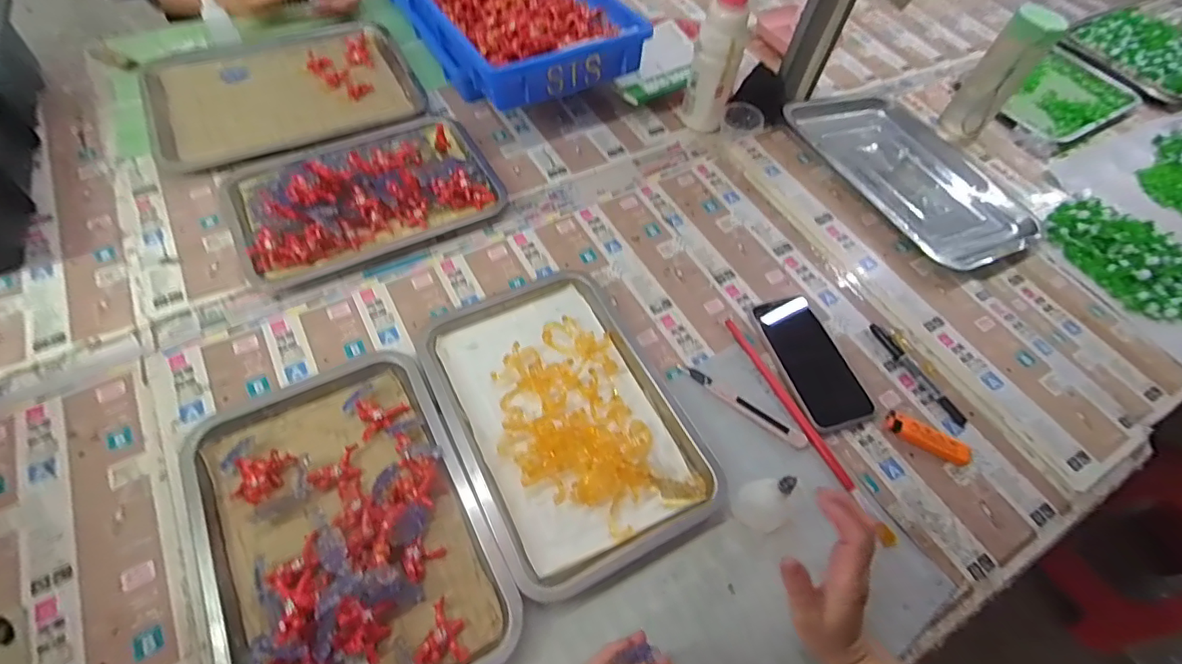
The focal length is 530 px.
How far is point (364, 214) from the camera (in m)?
0.628
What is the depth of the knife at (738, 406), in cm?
54.9
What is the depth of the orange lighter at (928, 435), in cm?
54.0
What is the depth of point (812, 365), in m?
0.583
